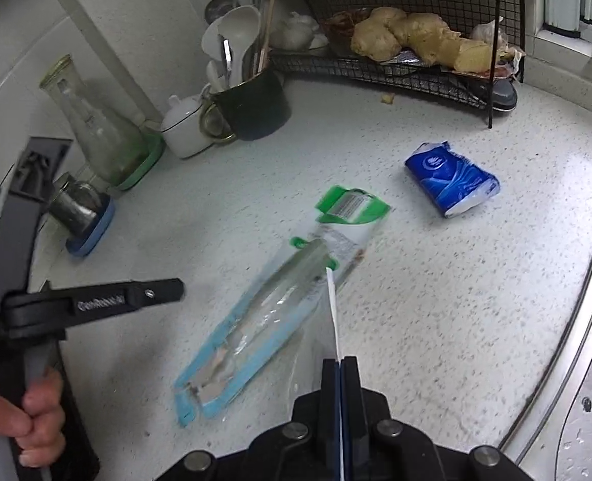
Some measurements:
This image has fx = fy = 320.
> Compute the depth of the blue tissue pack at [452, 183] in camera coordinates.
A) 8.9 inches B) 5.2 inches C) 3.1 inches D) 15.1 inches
A
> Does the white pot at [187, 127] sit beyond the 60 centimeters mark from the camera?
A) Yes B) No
B
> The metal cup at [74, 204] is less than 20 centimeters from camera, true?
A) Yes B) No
B
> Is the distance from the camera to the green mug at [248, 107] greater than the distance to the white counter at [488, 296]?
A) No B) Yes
B
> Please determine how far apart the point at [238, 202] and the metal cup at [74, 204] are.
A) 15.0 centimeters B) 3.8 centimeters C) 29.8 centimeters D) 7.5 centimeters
C
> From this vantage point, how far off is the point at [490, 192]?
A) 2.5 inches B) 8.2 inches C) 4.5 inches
B
